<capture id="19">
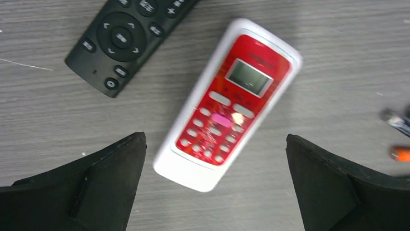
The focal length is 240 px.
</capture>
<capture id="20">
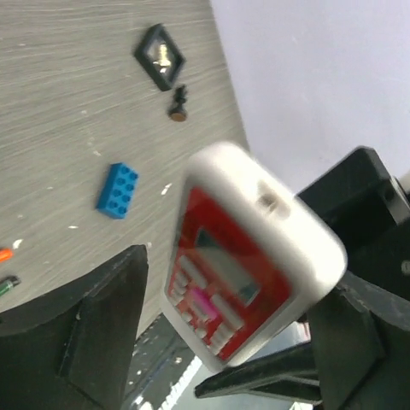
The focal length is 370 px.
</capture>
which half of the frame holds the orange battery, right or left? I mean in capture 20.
Left
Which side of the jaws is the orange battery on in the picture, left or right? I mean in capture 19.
Right
